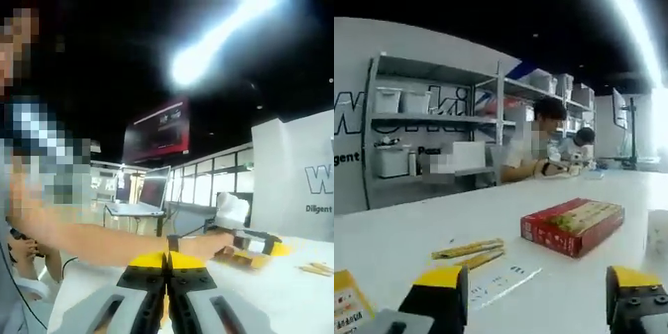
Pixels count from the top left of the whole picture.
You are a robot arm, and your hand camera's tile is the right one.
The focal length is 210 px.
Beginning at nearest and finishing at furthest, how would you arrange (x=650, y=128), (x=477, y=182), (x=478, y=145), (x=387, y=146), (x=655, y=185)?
(x=655, y=185) < (x=387, y=146) < (x=478, y=145) < (x=477, y=182) < (x=650, y=128)

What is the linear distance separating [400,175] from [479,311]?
1.776 metres

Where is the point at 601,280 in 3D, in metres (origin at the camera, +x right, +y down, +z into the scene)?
(0.147, 0.177, 0.263)

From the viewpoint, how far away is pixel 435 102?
2.501 m

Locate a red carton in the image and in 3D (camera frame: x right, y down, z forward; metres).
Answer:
(572,225), at (0.141, 0.119, 0.393)

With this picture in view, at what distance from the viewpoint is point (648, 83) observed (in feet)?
12.371

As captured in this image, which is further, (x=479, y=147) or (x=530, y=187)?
(x=479, y=147)

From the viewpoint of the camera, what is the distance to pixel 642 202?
0.640m

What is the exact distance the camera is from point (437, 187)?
244.0cm

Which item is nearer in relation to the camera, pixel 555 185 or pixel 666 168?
pixel 555 185

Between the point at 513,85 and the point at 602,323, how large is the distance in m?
2.825

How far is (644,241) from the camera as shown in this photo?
14.01 inches

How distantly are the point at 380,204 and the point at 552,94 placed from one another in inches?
112.35

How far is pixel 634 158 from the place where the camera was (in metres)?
1.802

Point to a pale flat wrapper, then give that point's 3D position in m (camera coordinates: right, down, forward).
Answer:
[502, 285], at (-0.006, 0.178, 0.281)

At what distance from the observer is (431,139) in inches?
97.89

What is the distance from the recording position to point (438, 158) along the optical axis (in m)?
2.037

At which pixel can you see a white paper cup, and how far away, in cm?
(662, 230), 27.6 cm

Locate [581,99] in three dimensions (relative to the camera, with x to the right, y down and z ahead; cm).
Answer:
(170.3, -150.1, 417.9)

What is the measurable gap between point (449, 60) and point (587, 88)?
3.152m
